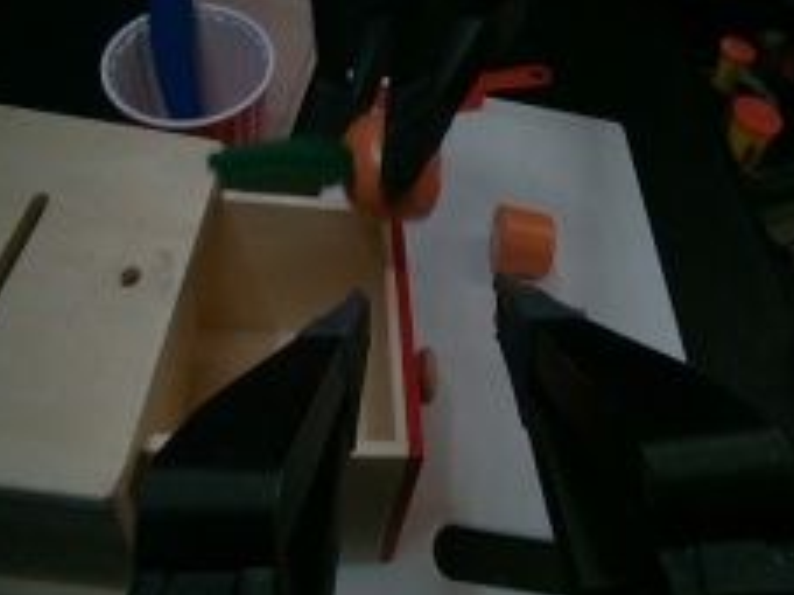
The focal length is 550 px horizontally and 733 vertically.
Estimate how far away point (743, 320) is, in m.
0.355
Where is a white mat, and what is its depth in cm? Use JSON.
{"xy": [603, 295], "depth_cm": 35.2}
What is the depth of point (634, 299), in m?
0.353
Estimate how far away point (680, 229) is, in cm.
39.4
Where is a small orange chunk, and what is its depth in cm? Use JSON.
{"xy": [526, 236], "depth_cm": 33.1}
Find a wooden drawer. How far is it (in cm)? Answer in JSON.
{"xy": [78, 260], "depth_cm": 21.5}
